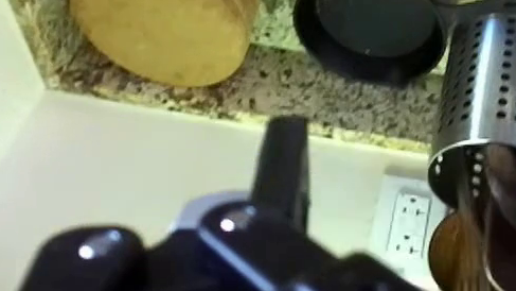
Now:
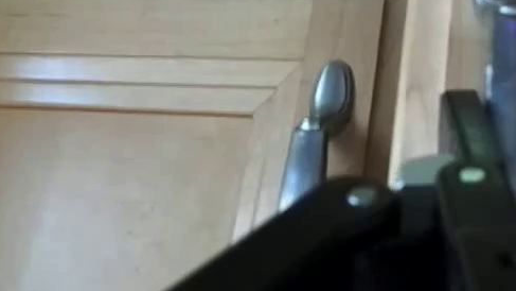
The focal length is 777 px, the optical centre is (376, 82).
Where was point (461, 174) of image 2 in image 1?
on the gripper
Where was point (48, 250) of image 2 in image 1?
out of view
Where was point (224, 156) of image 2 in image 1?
out of view
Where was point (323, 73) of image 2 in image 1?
out of view
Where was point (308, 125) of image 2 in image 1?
out of view
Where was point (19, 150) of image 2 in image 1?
out of view
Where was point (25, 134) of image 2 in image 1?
out of view
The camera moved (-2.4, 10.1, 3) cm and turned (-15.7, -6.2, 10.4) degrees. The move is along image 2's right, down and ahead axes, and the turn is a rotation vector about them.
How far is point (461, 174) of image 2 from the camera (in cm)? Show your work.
Same point in image 1: it moves with the camera, so can't triangulate
Depth by eye: about 12.8 cm
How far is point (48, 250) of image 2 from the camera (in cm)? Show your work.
Same point in image 1: out of view, so can't triangulate
Depth by eye: about 27.9 cm
